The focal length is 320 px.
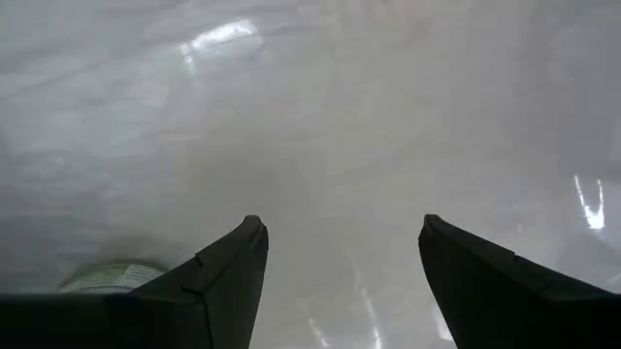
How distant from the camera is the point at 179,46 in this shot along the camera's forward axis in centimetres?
16.1

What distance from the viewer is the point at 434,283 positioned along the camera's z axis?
0.309 ft

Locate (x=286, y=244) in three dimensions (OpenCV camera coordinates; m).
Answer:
(-0.017, 0.042, 0.197)

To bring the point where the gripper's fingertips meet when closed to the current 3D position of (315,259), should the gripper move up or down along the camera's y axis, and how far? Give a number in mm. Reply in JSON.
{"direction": "down", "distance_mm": 34}

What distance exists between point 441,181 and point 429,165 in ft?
0.05

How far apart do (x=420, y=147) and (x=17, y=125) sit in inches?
8.72

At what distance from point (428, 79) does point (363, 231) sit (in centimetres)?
10.6

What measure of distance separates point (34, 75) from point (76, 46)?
2.4 cm

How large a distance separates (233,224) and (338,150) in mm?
77

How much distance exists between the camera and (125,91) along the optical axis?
15.9 cm

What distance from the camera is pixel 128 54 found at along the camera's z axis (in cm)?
15.6

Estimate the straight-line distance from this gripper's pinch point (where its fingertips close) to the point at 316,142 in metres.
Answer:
0.09

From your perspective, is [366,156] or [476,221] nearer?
[366,156]

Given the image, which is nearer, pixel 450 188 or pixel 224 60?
pixel 224 60

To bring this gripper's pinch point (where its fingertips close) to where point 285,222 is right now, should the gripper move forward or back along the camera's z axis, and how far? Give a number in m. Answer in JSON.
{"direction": "forward", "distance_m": 0.085}

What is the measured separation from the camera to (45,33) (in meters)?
0.15

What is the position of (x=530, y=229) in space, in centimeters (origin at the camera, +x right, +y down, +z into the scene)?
(17.2, 4.1, 24.6)

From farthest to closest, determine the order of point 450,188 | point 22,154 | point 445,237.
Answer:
point 450,188 → point 22,154 → point 445,237

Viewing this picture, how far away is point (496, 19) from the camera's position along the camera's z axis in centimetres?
20.2

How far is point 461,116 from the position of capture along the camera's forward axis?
210 mm

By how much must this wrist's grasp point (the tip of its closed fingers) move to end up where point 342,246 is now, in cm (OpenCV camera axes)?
(0.9, 2.6, 9.7)

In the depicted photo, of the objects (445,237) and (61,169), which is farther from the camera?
(61,169)

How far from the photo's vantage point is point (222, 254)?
7.5 centimetres

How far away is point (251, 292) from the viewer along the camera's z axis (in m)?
0.09

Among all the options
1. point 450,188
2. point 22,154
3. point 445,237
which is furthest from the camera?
point 450,188

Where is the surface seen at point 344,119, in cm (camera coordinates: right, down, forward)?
(1.9, -3.5, 19.1)

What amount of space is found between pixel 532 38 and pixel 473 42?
4.7 centimetres
